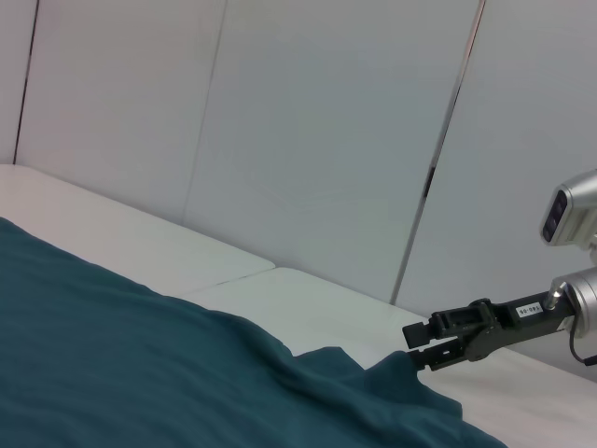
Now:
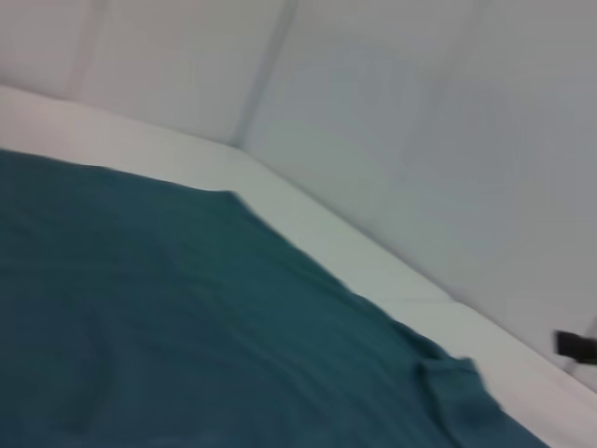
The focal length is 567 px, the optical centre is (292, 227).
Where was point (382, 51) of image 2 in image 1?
[141, 26]
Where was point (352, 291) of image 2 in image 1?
[159, 295]
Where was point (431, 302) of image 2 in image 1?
[255, 276]
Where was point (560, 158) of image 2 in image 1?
[338, 101]
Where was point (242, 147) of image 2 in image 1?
[18, 162]
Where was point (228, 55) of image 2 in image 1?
out of view
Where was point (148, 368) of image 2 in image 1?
out of view
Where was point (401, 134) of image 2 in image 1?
[185, 111]
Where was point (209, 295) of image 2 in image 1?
out of view
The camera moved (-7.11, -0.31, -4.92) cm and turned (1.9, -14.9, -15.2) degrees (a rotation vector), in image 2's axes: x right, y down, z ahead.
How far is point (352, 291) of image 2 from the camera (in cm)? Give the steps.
In image 1: (159, 295)
Lens distortion: small
With the camera's turn undone = (159, 295) rotated by (-1.9, 14.9, 15.2) degrees = (292, 295)
Disparity in x = 292 − 352 = -60 px
Pixels from centre = 292 − 292 = 0 px
Depth = (focal length × move right − pixels from centre × move ahead) ÷ disparity = (567 × (-7.11) − 0 × (-4.92)) ÷ (-60) = (-4031.37 − 0) ÷ (-60) = -4031.37 ÷ (-60) = 67.2 cm
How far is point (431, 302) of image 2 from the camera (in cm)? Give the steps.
In image 1: (255, 276)
Lens distortion: small
With the camera's turn undone = (255, 276) rotated by (-1.9, 14.9, 15.2) degrees = (388, 304)
Disparity in x = 388 − 431 = -43 px
Pixels from centre = 388 − 292 = 96 px
Depth = (focal length × move right − pixels from centre × move ahead) ÷ disparity = (567 × (-7.11) − 96 × (-4.92)) ÷ (-43) = (-4031.37 − (-472.32)) ÷ (-43) = -3559.05 ÷ (-43) = 82.8 cm
